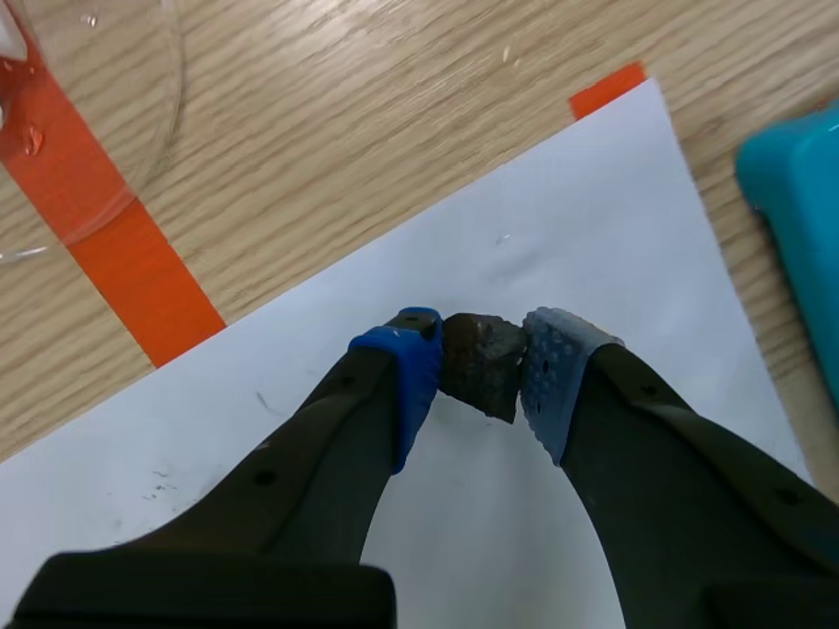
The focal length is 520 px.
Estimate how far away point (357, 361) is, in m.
0.116
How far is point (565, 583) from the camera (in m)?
0.147
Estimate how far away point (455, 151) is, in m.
0.119
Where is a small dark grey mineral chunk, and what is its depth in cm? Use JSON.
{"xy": [479, 371], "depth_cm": 14.1}
